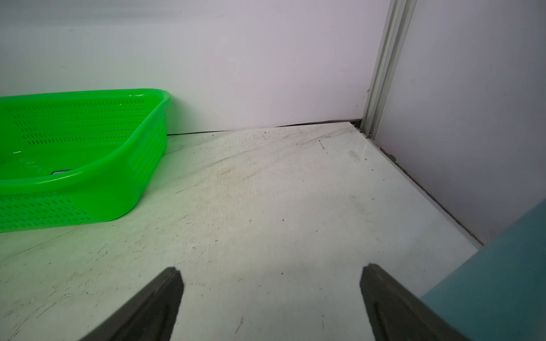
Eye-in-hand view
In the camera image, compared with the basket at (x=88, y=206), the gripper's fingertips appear lower.
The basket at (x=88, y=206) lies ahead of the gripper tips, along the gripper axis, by 4.9 in.
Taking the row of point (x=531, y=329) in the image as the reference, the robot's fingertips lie above it.
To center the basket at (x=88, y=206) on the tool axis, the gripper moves 8.8 in to the left and 2.2 in down.
